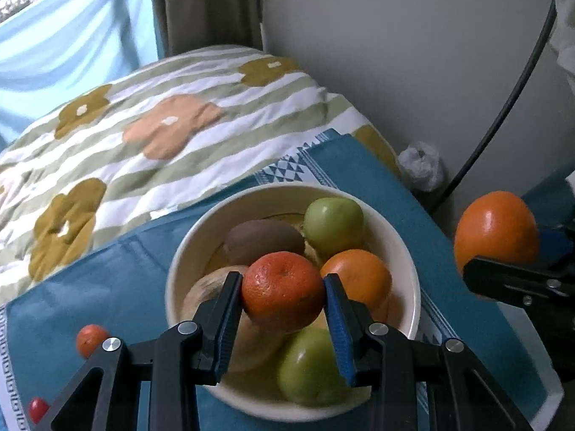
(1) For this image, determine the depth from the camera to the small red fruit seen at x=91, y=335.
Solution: 155 millimetres
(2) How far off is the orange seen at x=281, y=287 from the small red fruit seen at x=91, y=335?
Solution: 184 millimetres
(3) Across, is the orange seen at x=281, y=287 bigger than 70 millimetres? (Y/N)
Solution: N
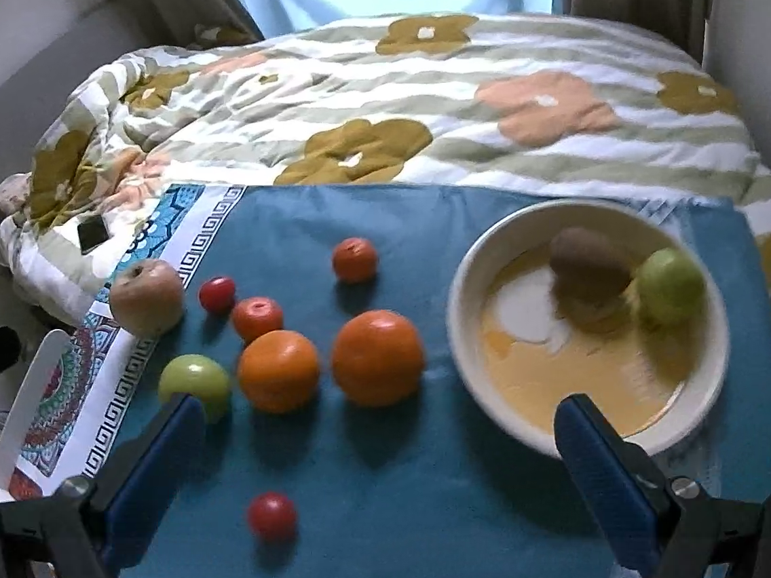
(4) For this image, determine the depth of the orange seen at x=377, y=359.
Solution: 241 millimetres
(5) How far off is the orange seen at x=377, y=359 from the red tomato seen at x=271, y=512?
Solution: 115 millimetres
